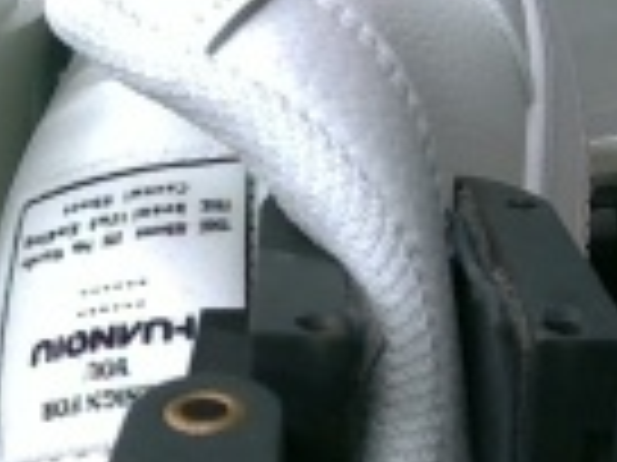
Please give distance of the surface at 265,97 from the surface at 279,432. In m, please. Reply in plain English.
Approximately 0.039 metres.

What's the distance from my viewpoint to the surface at 279,432 in m? Reply in plain English.
Looks like 0.069 metres.

Which lies at the greater depth: the surface at 283,242 or the surface at 537,79? Reply in plain English.
Looks like the surface at 537,79.

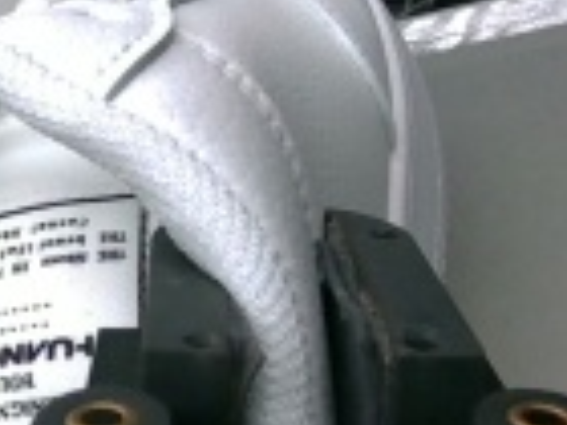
Please give distance of the surface at 119,127 from the surface at 386,180. In m, please. Reply in plain English.
Approximately 0.078 metres.

What's the distance from my viewpoint to the surface at 6,236 in m? Reply in plain English.
Looks like 0.099 metres.

Which lies at the greater depth: the surface at 386,180 or the surface at 78,216? Reply in plain English.
Looks like the surface at 386,180.

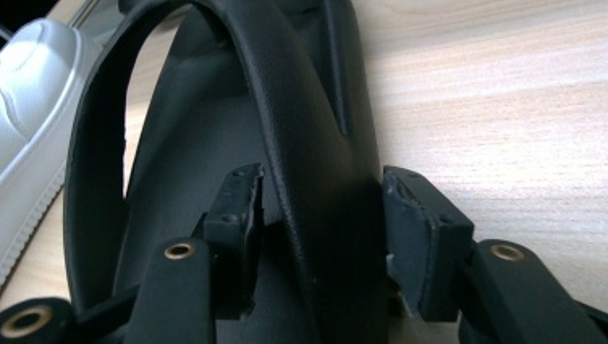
Please give distance of the surface at 185,252 from the surface at 440,159. In m, please. Reply in plain English.
Approximately 0.087 metres.

What's the distance from my viewpoint to the surface at 447,336 in m? Reply in plain English.
Looks like 0.091 metres.

Which lies at the greater depth: the surface at 185,252 or the surface at 440,159? Reply in plain English.
Looks like the surface at 440,159.

